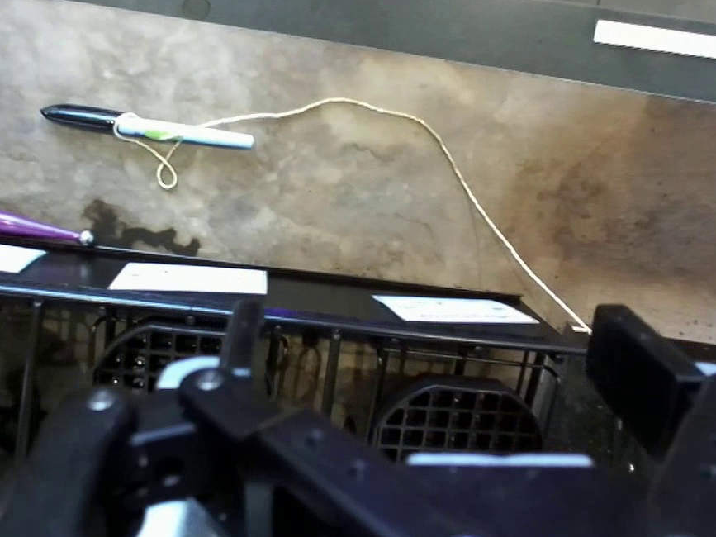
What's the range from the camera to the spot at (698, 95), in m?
0.442 m.
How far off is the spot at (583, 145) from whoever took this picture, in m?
0.442 m.
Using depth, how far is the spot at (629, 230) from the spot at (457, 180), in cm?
13.9 cm.
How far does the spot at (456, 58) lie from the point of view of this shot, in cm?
41.2 cm.
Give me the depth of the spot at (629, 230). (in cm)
46.6 cm.
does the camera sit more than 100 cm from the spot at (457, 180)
No.
